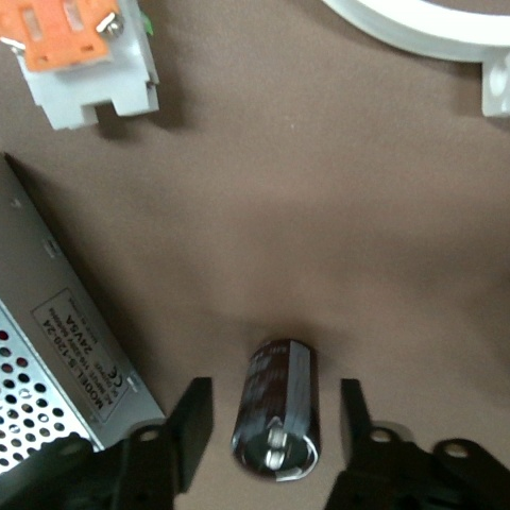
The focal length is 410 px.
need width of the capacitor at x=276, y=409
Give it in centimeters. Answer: Probably around 2.7 cm.
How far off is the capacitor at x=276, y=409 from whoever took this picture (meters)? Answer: That's 0.131 m.
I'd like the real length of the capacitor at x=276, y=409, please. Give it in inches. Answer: Around 2.1 in long.
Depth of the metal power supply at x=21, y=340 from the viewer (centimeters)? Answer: Looks like 12.8 cm.
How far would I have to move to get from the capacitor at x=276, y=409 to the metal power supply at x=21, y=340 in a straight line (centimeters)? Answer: 8.3 cm or so.
